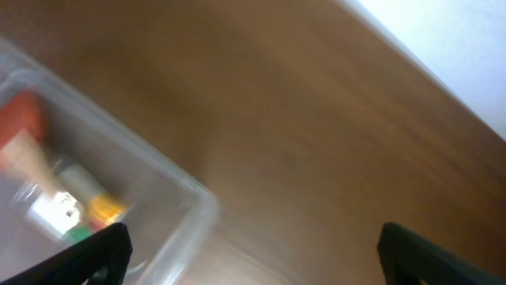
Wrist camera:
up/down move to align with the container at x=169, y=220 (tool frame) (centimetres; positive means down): 17.2
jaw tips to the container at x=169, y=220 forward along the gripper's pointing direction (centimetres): 20.1
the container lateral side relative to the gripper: left
